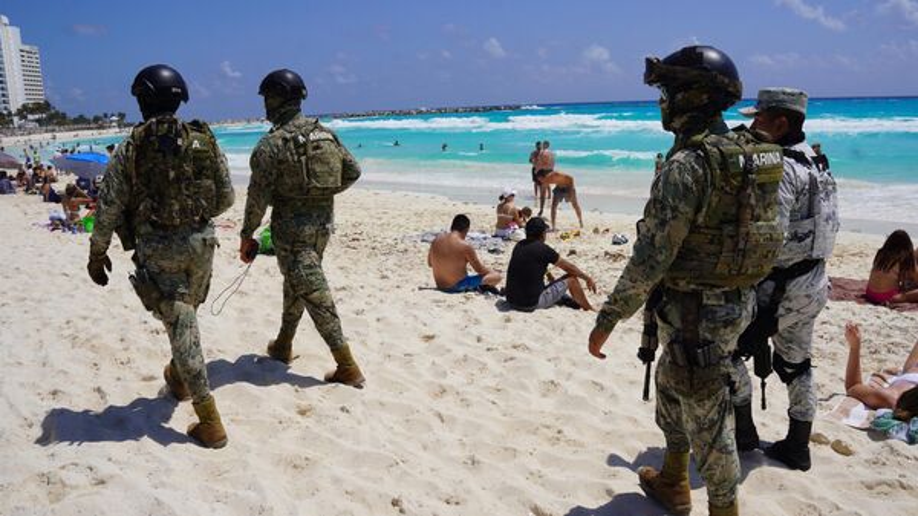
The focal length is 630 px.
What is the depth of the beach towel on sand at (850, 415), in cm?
428.1
